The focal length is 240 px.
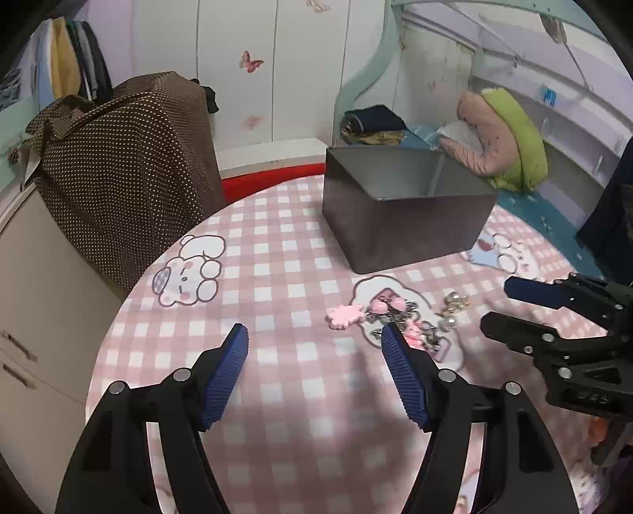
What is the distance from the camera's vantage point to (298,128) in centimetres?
130.4

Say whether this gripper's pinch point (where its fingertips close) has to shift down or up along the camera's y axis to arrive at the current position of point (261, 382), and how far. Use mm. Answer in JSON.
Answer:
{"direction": "down", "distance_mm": 35}

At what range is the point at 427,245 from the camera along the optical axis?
0.191 m

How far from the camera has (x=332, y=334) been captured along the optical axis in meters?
0.156

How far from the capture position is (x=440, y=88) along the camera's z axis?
4.267 ft

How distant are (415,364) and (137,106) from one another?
0.676m

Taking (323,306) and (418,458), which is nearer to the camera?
(418,458)

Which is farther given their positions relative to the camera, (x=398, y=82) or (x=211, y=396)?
(x=398, y=82)

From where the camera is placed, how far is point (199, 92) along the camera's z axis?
638mm

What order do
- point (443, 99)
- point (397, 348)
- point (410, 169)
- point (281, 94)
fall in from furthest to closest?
1. point (443, 99)
2. point (281, 94)
3. point (410, 169)
4. point (397, 348)

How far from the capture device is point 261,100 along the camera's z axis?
3.615 ft

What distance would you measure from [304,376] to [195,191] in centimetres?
60.3

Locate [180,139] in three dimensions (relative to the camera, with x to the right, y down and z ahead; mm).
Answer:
(-354, -320, 494)

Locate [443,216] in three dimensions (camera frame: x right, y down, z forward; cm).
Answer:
(9.7, -3.8, 17.0)

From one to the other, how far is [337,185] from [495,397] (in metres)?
0.180

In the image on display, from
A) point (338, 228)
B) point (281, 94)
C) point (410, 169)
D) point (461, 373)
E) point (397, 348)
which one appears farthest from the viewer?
point (281, 94)

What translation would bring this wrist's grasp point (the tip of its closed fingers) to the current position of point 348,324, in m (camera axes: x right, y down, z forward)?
(0.020, 0.005, 0.029)

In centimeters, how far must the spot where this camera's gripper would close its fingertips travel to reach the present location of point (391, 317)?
6.1

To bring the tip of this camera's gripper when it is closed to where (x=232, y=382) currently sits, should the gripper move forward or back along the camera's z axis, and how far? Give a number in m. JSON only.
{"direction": "back", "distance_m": 0.040}

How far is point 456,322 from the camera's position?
163 mm

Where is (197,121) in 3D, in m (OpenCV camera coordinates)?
(-0.407, -0.481, 0.648)

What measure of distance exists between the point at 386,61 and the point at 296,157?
2.952 feet

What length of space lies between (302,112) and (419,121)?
89.9 cm

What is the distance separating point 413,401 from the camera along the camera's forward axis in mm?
73

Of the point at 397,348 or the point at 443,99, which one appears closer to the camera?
the point at 397,348

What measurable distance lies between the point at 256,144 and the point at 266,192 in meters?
1.212

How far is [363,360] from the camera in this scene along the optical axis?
0.470ft
